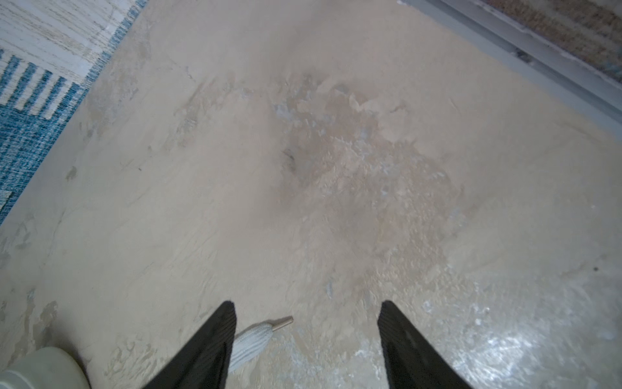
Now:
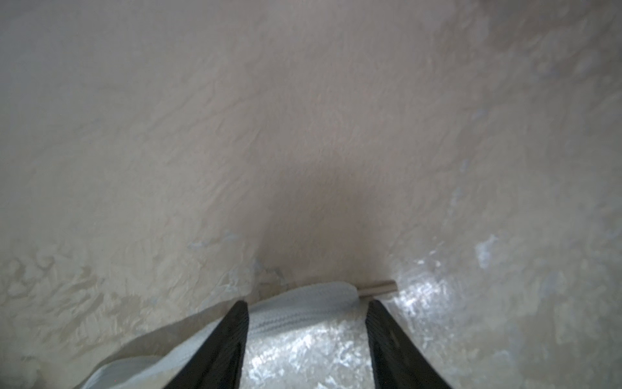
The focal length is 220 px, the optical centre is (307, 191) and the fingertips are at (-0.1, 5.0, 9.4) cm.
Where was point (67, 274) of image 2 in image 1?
[140, 351]
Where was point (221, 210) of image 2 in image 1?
[206, 296]
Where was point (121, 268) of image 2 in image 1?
[164, 340]
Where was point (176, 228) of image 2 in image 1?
[187, 310]
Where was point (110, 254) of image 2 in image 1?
[159, 333]
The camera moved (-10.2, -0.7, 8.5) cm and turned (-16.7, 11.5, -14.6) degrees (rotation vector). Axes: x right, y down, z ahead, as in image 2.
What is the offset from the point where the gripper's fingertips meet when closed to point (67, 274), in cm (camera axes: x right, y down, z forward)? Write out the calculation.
In image 1: (140, 351)
Lens distortion: small, but non-square pixels can throw off triangulation
Depth by eye ≈ 11.8 cm
Right of the camera ≈ -13.0 cm
Down from the camera ≈ 4.2 cm
From the fingertips = (right, down, depth) − fingertips = (-13.0, 4.2, 11.8) − (-0.1, 5.0, 9.4) = (-12.9, -0.8, 2.4) cm
Would closing now pinch that exact spot? no
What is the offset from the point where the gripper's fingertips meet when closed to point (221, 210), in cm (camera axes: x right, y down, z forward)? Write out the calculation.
In image 1: (206, 296)
Lens distortion: small
With the camera's turn undone = (206, 296) rotated by (16.7, -11.5, 14.6) degrees = (140, 199)
Shift in x = 140 − 221 = -81 px
Pixels from centre = 140 − 307 = -167 px
Depth = (focal length × move right − pixels from centre × move ahead) ÷ shift = (220 × (-10.2) − (-167) × 8.5) ÷ (-81) = (-2244 − (-1419.5)) ÷ (-81) = -824.5 ÷ (-81) = 10.2 cm
Right of the camera = (x − centre x) × depth ÷ focal length = (221 − 307) × 10.2 ÷ 220 = -4.0 cm
Down from the camera = (y − centre y) × depth ÷ focal length = (210 − 191) × 10.2 ÷ 220 = 0.9 cm
From the fingertips = (right, down, depth) − fingertips = (-4.0, 0.9, 10.2) − (-0.1, 5.0, 9.4) = (-3.9, -4.1, 0.8) cm
Would closing now pinch that exact spot? no
